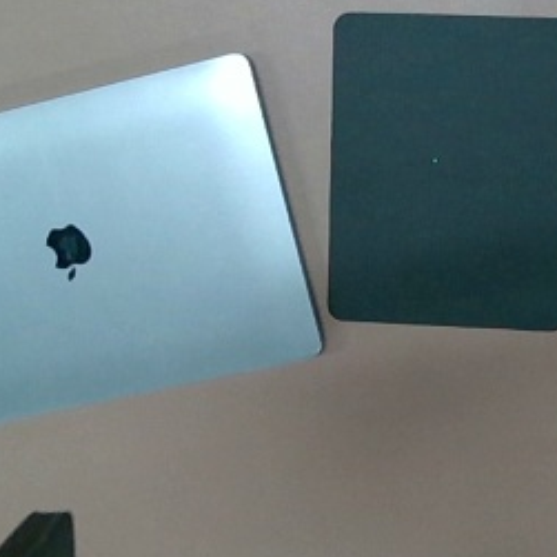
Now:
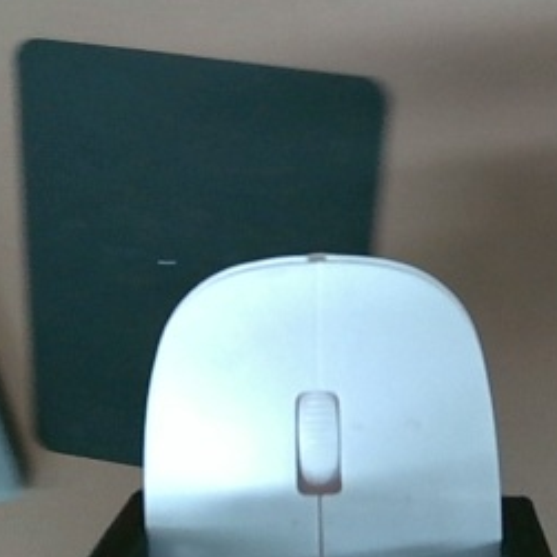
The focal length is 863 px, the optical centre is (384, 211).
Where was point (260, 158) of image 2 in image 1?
[501, 81]
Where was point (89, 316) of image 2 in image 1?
[376, 209]
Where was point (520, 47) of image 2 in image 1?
out of view
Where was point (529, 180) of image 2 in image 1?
out of view
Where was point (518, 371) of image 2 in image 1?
out of view
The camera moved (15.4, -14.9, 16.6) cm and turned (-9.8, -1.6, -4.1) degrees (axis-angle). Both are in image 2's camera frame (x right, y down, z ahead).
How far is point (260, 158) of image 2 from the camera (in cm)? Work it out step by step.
In image 1: (501, 81)
Lens distortion: small
With the camera's turn undone = (501, 81) rotated by (9.8, 1.6, 4.1) degrees = (546, -66)
Shift in x = 546 - 260 = 286 px
Pixels from centre = 546 - 384 = 162 px
Depth = (focal length × move right - pixels from centre × move ahead) / shift = (863 × 15.4 - 162 × 16.6) / 286 = (13290.2 - 2689.2) / 286 = 10601 / 286 = 37.1 cm
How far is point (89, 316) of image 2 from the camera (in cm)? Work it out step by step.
In image 1: (376, 209)
Lens distortion: small
With the camera's turn undone = (376, 209) rotated by (9.8, 1.6, 4.1) degrees = (406, 60)
Shift in x = 406 - 89 = 317 px
Pixels from centre = 406 - 384 = 22 px
Depth = (focal length × move right - pixels from centre × move ahead) / shift = (863 × 15.4 - 22 × 16.6) / 317 = (13290.2 - 365.2) / 317 = 12925 / 317 = 40.8 cm
